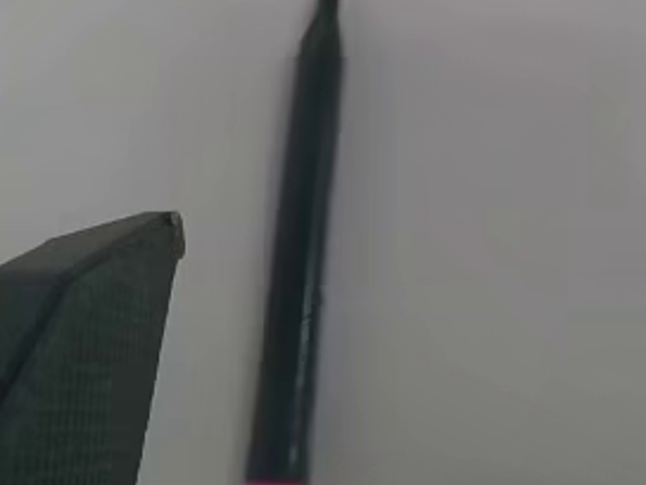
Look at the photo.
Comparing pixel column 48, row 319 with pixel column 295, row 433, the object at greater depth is pixel column 295, row 433.
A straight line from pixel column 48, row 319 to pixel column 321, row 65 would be 12.5 cm long.
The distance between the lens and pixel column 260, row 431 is 16.5 cm.
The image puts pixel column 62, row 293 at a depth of 7.6 cm.
